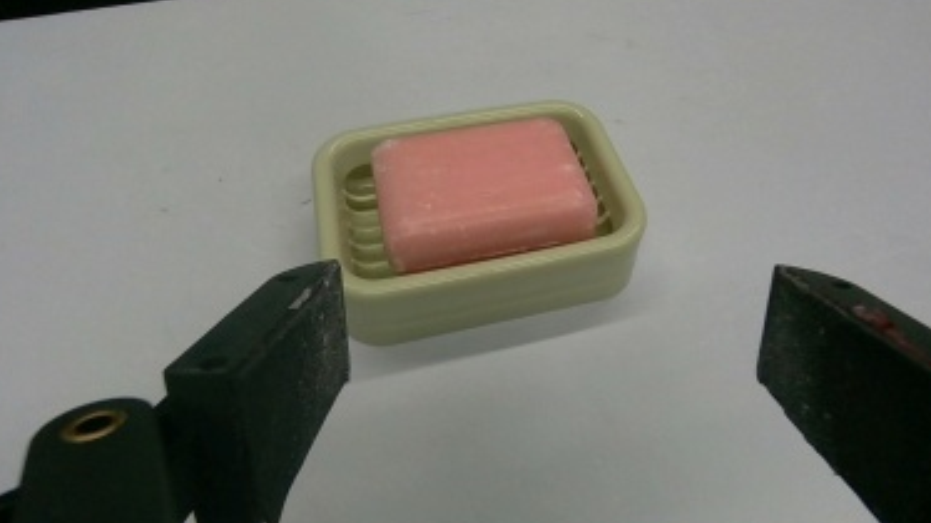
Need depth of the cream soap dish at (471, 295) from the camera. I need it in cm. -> 19.4 cm.
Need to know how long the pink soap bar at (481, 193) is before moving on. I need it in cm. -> 7.6 cm.
